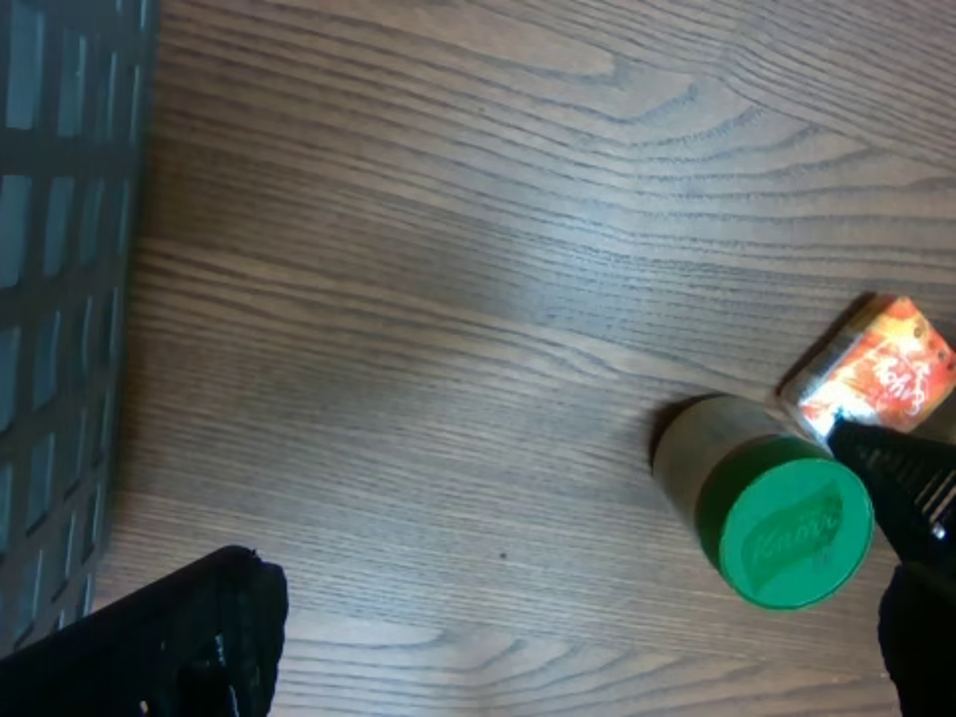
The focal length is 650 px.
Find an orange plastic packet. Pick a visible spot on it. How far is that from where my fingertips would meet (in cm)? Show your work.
Where the fingertips would meet: at (570, 589), depth ≈ 9.5 cm
Orange plastic packet: at (885, 371), depth ≈ 30.5 cm
Ahead = object depth − fingertip depth = 30.5 − 9.5 = 21.0 cm
Right of the fingertips ≈ 14.7 cm
Down from the fingertips ≈ -2.9 cm
Straight-line distance = √(ahead² + right² + down²) = √(21.0² + 14.7² + (-2.9)²) = 25.8 cm
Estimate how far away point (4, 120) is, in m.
0.137
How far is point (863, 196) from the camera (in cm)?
31.4
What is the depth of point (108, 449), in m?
0.246
